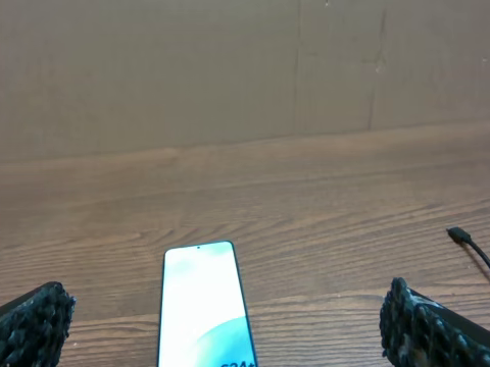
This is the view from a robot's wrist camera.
Input: Quick sanity check: is the smartphone at pixel 205,336 closer than 0.4 metres to the end effector tips? Return JSON.
Output: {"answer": true}
